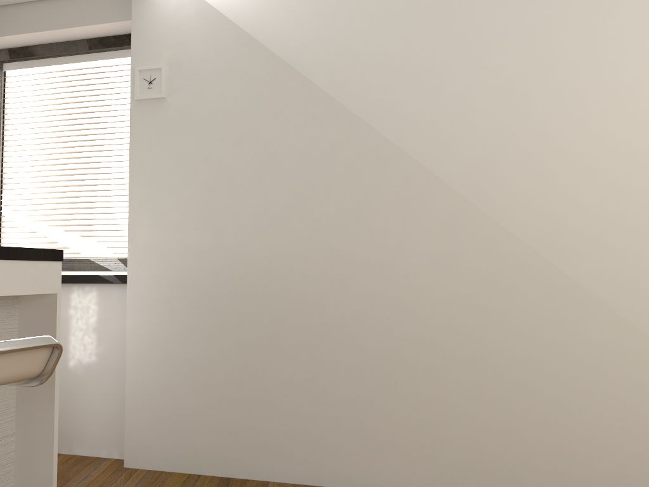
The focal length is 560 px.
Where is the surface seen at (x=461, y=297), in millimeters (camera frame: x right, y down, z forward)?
(630, 250, 2591)

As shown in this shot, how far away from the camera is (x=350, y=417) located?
2689mm

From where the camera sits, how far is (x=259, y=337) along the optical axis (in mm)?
2825

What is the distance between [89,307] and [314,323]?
137cm

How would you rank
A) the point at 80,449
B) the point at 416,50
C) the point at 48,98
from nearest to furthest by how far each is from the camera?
the point at 416,50 → the point at 80,449 → the point at 48,98

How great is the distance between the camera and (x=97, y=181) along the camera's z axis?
11.9 m

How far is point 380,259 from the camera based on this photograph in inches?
106

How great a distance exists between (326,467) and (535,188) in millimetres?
1638

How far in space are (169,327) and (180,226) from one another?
1.76 feet

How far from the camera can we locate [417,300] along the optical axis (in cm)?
264

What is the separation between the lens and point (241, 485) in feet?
8.94

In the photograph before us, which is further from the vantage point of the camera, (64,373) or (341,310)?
(64,373)

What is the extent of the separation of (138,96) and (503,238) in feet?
6.68

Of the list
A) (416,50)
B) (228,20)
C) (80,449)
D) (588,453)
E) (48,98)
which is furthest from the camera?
(48,98)

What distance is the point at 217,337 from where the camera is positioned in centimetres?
288

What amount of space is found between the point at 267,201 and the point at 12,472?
1.69 metres

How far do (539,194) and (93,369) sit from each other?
100 inches

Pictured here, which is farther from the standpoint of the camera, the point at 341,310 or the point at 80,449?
the point at 80,449

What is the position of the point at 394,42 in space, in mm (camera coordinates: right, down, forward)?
(340, -973, 2728)

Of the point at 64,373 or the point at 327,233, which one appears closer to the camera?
the point at 327,233

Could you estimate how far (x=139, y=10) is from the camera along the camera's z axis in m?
3.09

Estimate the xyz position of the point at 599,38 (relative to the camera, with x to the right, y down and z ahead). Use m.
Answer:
(1.22, -0.91, 2.50)

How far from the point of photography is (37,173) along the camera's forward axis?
1123 centimetres
